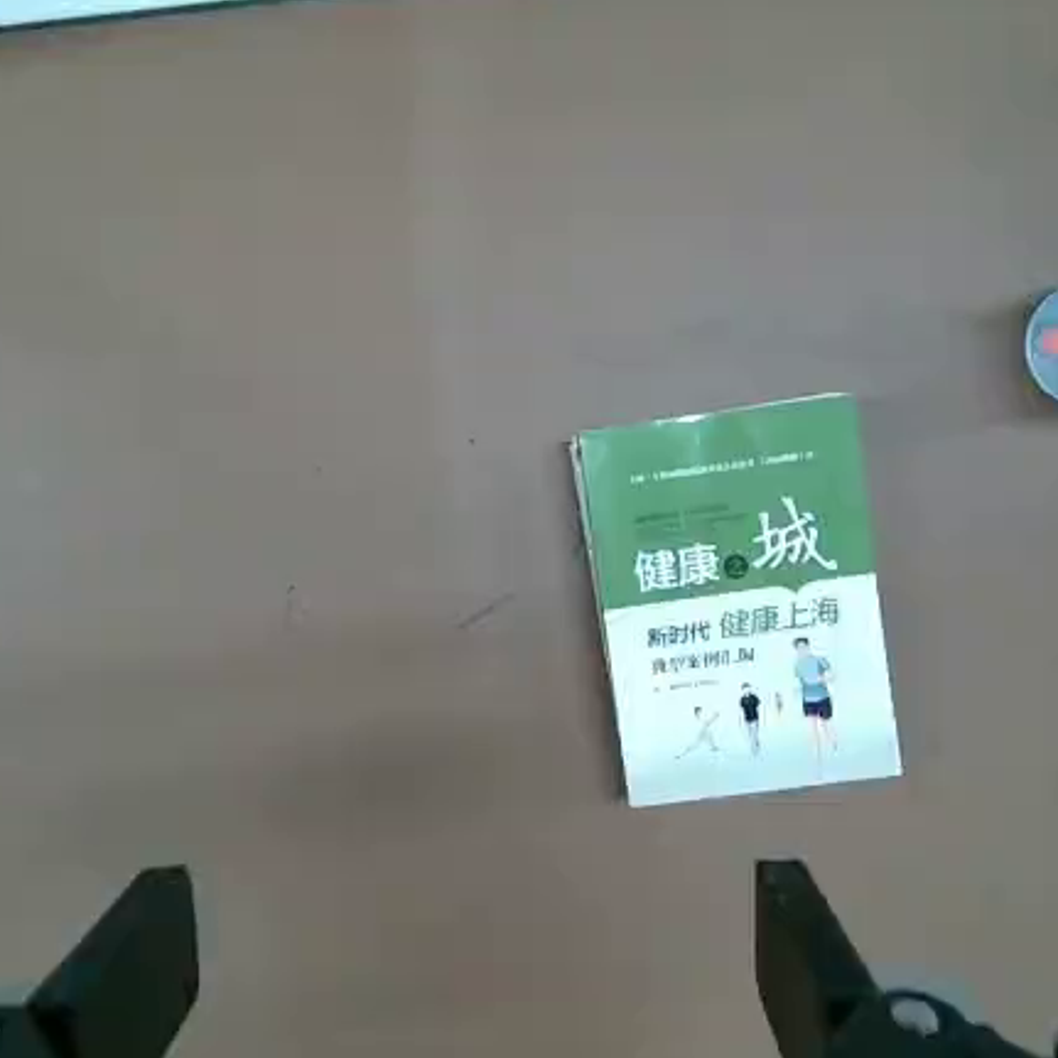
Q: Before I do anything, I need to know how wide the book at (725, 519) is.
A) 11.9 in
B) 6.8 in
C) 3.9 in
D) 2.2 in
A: B
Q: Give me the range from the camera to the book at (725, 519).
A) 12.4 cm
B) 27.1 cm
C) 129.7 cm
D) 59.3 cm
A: D
